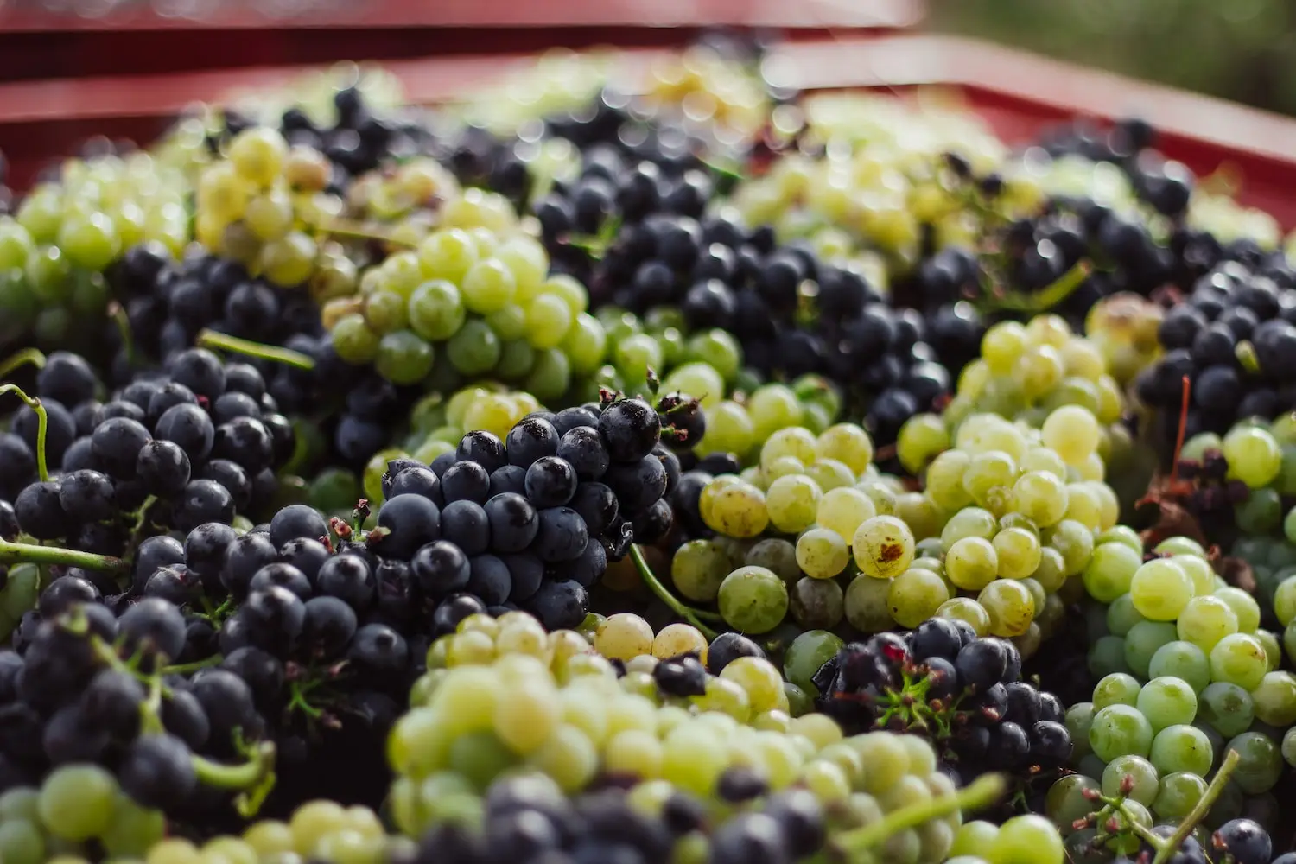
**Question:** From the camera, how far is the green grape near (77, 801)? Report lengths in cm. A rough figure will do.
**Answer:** 31

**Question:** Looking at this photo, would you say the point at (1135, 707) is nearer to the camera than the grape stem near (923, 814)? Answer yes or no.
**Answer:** no

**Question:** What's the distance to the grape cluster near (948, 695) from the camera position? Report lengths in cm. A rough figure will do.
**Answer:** 36

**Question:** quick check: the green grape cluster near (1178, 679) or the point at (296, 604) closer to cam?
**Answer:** point at (296, 604)

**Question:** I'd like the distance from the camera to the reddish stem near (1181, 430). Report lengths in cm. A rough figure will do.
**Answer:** 48

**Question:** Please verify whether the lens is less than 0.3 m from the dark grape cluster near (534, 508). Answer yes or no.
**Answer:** no

